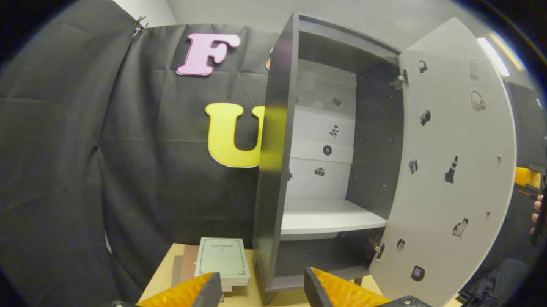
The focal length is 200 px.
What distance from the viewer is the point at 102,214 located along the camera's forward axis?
60.9 centimetres

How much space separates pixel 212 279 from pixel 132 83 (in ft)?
3.443

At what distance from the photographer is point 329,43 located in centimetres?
51.3

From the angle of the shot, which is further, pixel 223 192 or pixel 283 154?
pixel 223 192

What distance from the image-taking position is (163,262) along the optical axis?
2.013ft

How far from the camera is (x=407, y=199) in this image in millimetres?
456

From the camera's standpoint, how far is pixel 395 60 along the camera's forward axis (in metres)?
0.519

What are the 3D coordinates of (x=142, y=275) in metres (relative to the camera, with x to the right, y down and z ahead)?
(-0.769, 0.783, 0.721)

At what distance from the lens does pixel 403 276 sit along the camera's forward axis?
0.359 metres

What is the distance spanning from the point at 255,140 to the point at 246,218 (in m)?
0.438

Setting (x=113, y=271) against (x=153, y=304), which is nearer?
(x=153, y=304)

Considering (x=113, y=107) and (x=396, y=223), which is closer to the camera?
(x=396, y=223)

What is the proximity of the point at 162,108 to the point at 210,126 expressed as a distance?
0.260 m

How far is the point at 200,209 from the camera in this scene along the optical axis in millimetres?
839

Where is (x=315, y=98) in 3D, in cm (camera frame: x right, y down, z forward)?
(17.2, -26.1, 76.8)

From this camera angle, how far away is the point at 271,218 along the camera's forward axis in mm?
457

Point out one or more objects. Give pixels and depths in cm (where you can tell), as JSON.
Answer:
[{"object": "pale green book", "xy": [222, 257], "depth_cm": 59.4}, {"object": "dark cabinet", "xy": [273, 155]}]

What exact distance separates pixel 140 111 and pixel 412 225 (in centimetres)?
117.7
